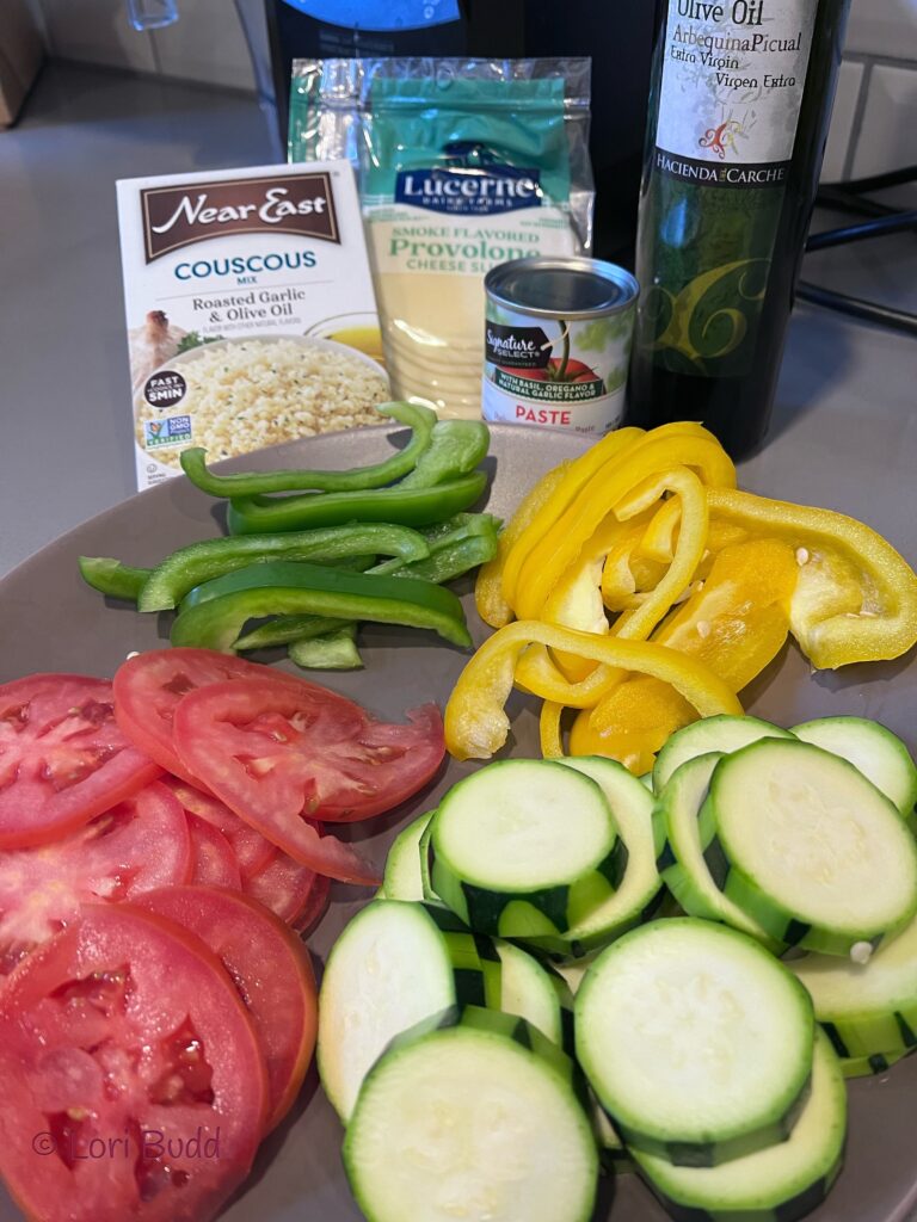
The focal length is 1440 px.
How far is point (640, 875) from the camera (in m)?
0.378
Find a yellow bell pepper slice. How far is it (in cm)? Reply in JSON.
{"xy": [500, 671], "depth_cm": 45.9}
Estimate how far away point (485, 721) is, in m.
0.452
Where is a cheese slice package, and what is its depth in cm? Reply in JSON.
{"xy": [451, 192], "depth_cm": 62.8}
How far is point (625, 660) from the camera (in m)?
0.438
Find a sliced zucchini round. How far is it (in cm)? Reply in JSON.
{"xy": [695, 1040], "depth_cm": 33.8}
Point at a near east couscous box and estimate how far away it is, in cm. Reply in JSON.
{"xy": [247, 310], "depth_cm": 58.8}
